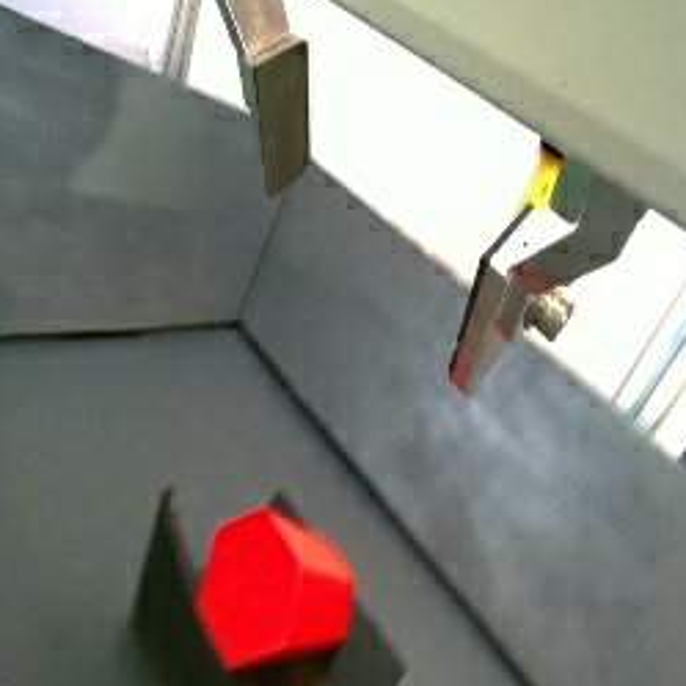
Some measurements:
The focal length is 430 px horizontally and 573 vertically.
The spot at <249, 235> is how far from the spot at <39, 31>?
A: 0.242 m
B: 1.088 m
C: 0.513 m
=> A
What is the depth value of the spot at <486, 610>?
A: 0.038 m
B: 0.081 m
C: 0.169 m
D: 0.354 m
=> D
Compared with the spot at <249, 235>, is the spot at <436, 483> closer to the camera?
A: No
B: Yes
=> B
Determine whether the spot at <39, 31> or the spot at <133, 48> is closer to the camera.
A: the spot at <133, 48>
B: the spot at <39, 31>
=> B
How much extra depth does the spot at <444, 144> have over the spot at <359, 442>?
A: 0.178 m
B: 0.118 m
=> A
